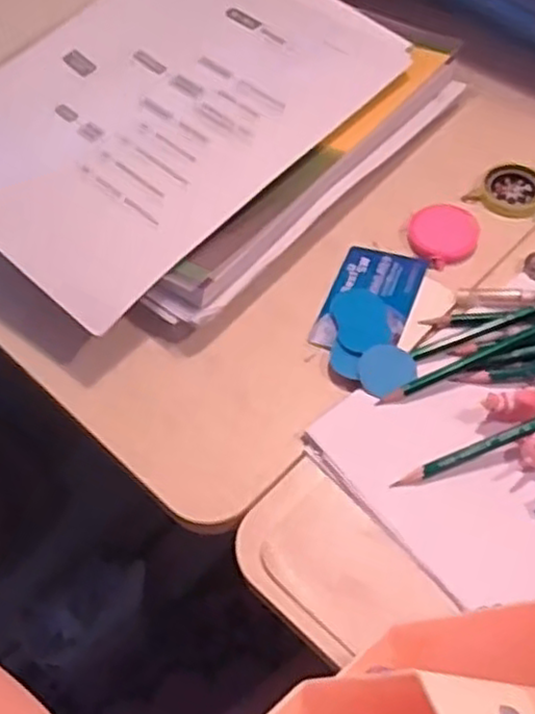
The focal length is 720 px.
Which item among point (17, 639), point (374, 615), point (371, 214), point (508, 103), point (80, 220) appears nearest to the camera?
point (374, 615)

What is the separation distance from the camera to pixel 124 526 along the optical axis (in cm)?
101.1

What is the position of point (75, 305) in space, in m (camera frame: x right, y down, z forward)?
(-0.113, -0.030, 0.422)

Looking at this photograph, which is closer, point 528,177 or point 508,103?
point 528,177

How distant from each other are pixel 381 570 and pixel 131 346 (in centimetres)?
20.6

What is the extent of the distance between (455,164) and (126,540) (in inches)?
28.38

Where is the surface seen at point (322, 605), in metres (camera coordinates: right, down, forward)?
(0.028, 0.126, 0.362)

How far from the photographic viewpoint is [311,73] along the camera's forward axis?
510 millimetres

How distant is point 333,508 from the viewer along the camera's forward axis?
0.391m

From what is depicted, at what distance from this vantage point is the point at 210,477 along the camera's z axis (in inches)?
16.00

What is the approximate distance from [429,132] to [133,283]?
0.264 m

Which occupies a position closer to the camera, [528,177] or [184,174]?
[184,174]

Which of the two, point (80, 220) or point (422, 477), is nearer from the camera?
point (422, 477)

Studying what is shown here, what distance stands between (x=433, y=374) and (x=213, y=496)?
147 millimetres

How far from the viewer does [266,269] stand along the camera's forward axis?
0.482 meters

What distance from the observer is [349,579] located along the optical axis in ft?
1.211

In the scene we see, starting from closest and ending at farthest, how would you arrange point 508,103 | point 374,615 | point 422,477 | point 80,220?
point 374,615
point 422,477
point 80,220
point 508,103

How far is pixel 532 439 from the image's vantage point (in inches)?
15.41

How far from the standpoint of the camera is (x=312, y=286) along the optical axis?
477mm

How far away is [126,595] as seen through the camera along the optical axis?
37.32 inches

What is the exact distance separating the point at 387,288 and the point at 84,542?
66.5 centimetres

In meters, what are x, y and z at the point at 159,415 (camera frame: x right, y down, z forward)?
(-0.065, 0.036, 0.432)

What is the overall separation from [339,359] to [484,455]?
10.0cm
